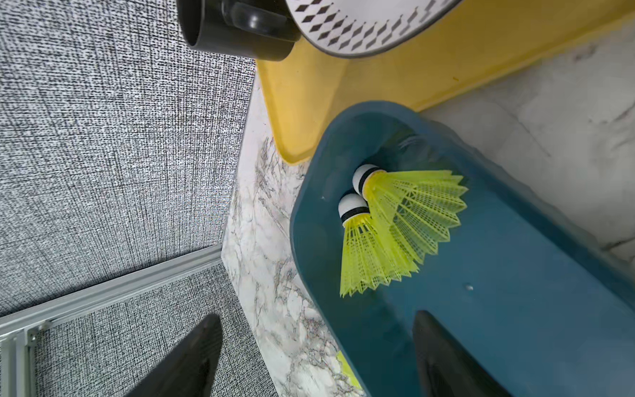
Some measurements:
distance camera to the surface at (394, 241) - 17 centimetres
